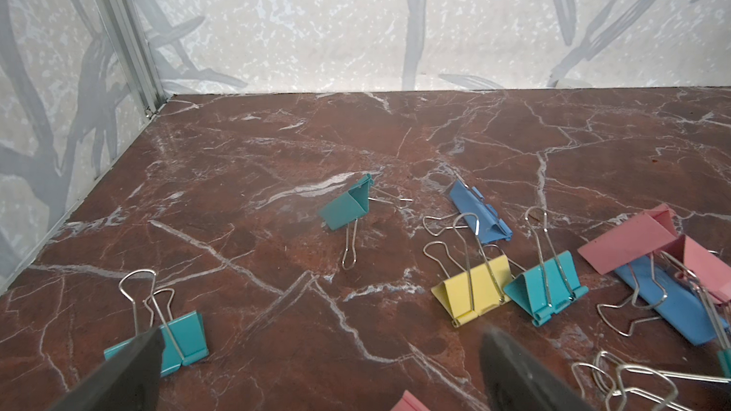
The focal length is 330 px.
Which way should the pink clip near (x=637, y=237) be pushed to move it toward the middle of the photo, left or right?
left
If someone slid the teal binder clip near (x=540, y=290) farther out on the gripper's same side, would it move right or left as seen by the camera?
right
